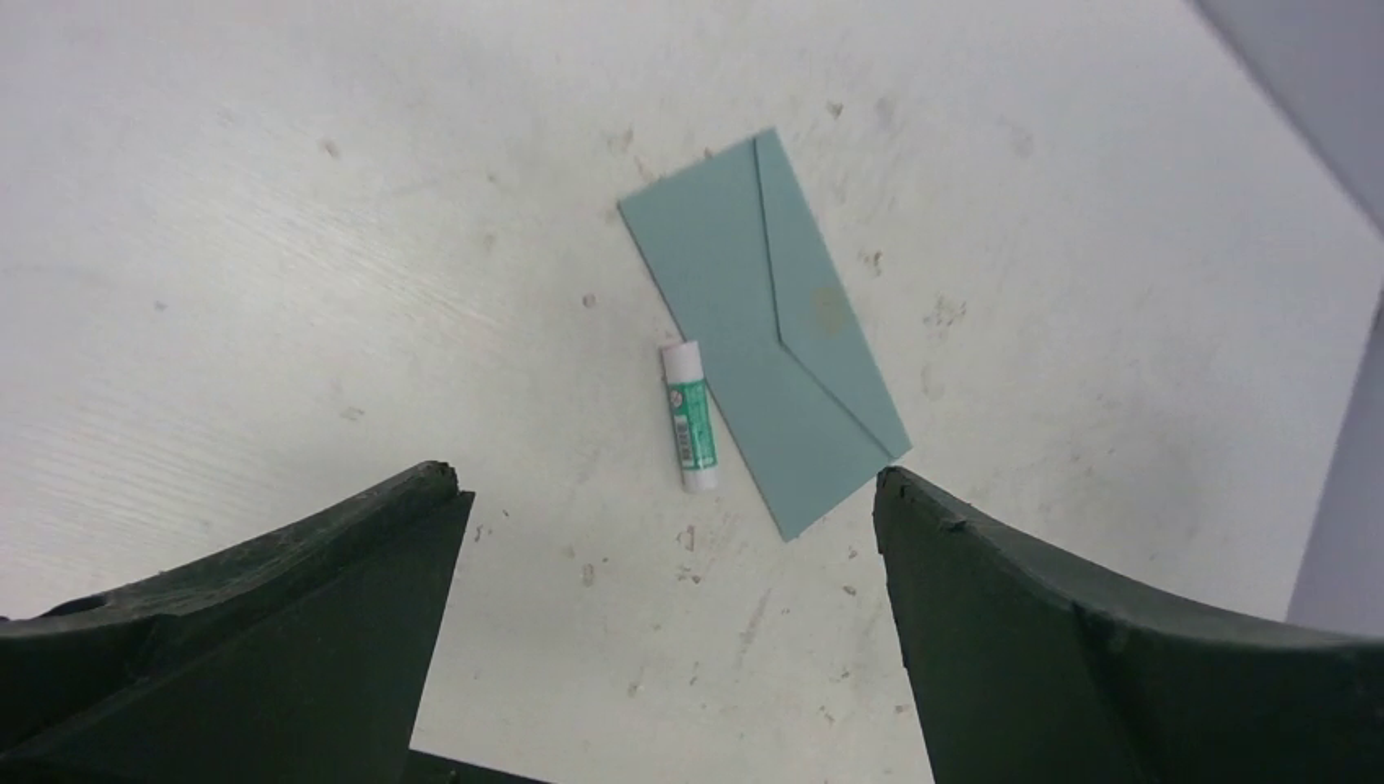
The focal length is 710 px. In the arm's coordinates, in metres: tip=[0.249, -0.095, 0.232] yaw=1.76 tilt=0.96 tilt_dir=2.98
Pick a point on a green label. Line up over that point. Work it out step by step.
Green label: at (684, 392)
Going straight down, the gripper lands at: (483, 431)
Error right in the picture ≈ 0.104 m
Error up in the picture ≈ 0.020 m
Picture right, in the arm's axes = (cos(yaw), sin(yaw)) = (cos(1.76), sin(1.76)) = (-0.188, 0.982)
Picture up, in the arm's axes = (-sin(yaw), cos(yaw)) = (-0.982, -0.188)
Move = error right · picture right + error up · picture up = 0.104 · (-0.188, 0.982) + 0.020 · (-0.982, -0.188) = (-0.039, 0.098) m
New position = tip + move = (0.249, -0.095) + (-0.039, 0.098) = (0.210, 0.003) m
Length of the move = √((-0.039)² + 0.098²) = 0.105 m
Lined up before moving (within 0.02 m)? 0.105 ≥ 0.02, so no
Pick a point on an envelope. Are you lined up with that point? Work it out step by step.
Envelope: at (723, 227)
Going straight down, the gripper lands at: (483, 431)
Error right in the picture ≈ 0.131 m
Error up in the picture ≈ 0.113 m
Picture right, in the arm's axes = (cos(yaw), sin(yaw)) = (cos(1.76), sin(1.76)) = (-0.188, 0.982)
Picture up, in the arm's axes = (-sin(yaw), cos(yaw)) = (-0.982, -0.188)
Move = error right · picture right + error up · picture up = 0.131 · (-0.188, 0.982) + 0.113 · (-0.982, -0.188) = (-0.136, 0.107) m
New position = tip + move = (0.249, -0.095) + (-0.136, 0.107) = (0.113, 0.012) m
Length of the move = √((-0.136)² + 0.107²) = 0.173 m
Lined up (within 0.02 m)? 0.173 ≥ 0.02, so no
